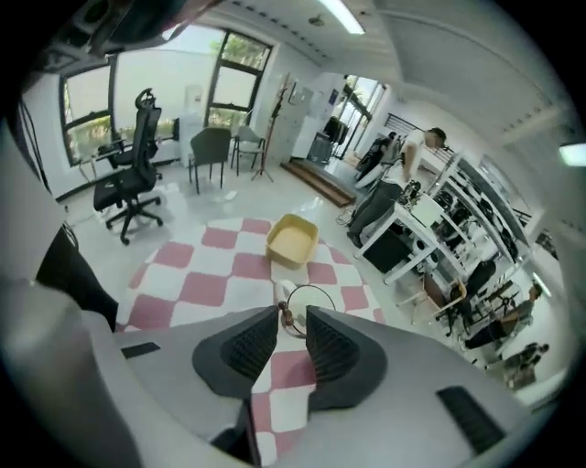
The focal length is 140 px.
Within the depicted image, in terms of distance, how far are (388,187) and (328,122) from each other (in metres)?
3.596

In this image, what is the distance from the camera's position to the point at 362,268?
4.970ft

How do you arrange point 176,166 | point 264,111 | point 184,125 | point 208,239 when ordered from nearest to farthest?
point 208,239 < point 184,125 < point 176,166 < point 264,111

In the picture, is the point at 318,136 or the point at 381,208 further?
the point at 318,136

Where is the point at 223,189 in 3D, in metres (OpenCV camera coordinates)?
(-0.964, -0.646, 1.742)

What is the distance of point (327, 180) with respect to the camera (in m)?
2.851

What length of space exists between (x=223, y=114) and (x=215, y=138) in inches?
69.35

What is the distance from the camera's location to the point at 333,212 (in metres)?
2.276

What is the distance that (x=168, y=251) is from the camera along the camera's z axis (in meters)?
0.263

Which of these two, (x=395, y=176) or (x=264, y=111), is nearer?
(x=395, y=176)

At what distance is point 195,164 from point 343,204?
2.442 meters

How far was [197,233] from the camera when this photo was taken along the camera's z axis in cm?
31.8

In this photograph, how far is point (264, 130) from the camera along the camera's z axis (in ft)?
7.725

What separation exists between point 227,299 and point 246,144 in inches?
104.92

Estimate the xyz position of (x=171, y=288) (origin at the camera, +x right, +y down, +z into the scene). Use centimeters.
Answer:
(-25.0, 10.8, 21.8)

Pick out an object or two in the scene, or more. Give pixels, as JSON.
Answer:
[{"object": "spoon", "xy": [284, 311]}]

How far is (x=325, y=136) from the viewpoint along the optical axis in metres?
3.339

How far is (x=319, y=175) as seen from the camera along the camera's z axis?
2904 millimetres
